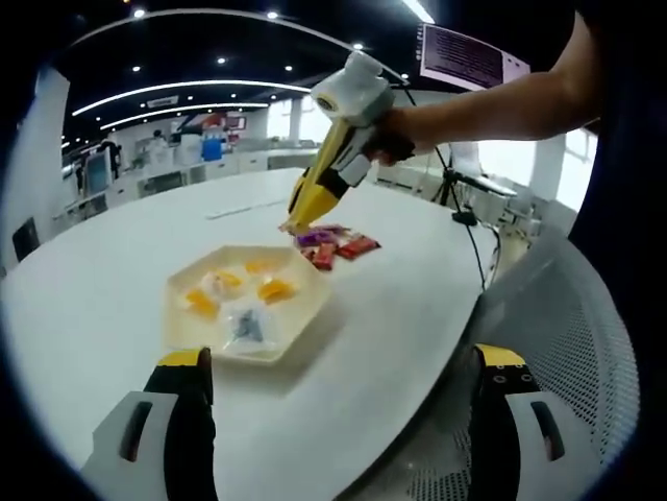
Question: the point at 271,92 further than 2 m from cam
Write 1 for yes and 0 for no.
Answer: 1

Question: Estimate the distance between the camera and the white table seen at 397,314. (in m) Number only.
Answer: 0.27

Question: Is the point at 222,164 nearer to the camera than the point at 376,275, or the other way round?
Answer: point at 376,275

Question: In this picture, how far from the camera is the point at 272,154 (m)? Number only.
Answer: 2.74

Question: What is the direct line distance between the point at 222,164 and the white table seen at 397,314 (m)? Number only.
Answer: 2.48

